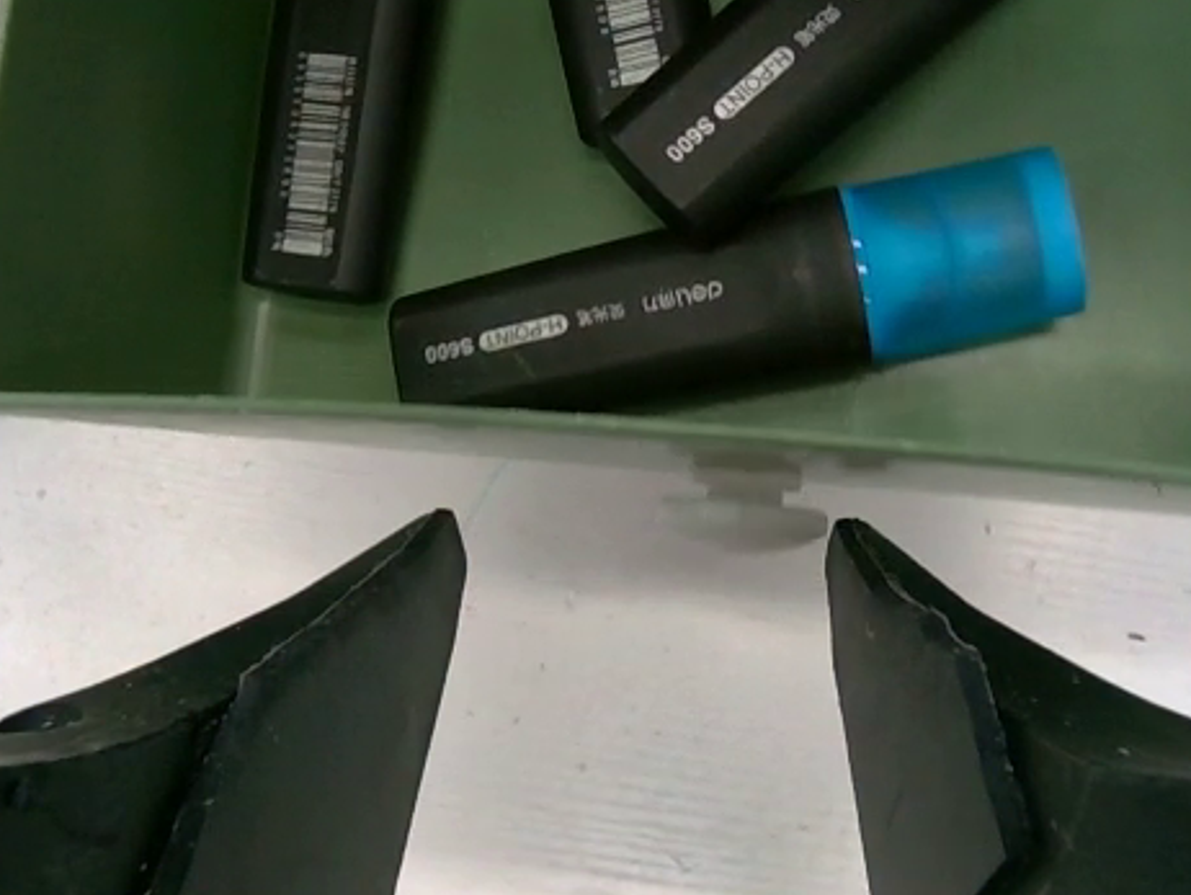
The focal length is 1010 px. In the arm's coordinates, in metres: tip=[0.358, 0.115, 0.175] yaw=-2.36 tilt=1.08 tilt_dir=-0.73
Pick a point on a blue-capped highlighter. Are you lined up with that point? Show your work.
Blue-capped highlighter: pixel (955, 259)
Where the gripper would land if lowered straight down: (722, 585)
Error right in the image ≈ 0.046 m
Error up in the image ≈ 0.039 m
Image right, in the arm's axes = (cos(yaw), sin(yaw)) = (cos(-2.36), sin(-2.36)) = (-0.710, -0.704)
Image up, in the arm's axes = (-sin(yaw), cos(yaw)) = (0.704, -0.710)
Move = error right · image right + error up · image up = 0.046 · (-0.710, -0.704) + 0.039 · (0.704, -0.710) = (-0.005, -0.060) m
Goal = tip + move = (0.358, 0.115) + (-0.005, -0.060) = (0.353, 0.055) m
Distance to move = √((-0.005)² + (-0.060)²) = 0.060 m
Lined up (within 0.02 m)? 0.060 ≥ 0.02, so no
